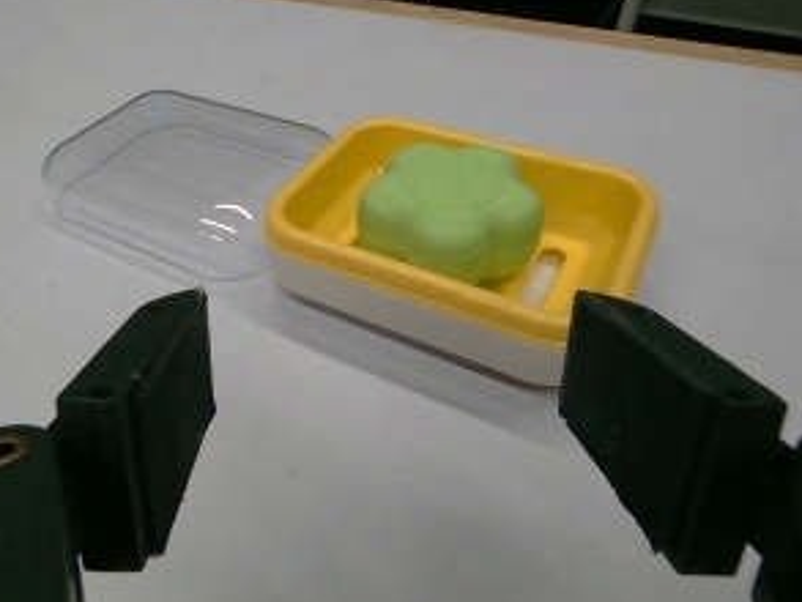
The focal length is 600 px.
Input: I'd like to know the width of the green flower-shaped soap near (450, 209).
[1] 5.8 cm
[2] 9.5 cm
Output: 1
Input: The green flower-shaped soap near (450, 209) to the yellow soap dish near (496, 324), how far?
[1] 4.2 cm
[2] 9.0 cm
Output: 1
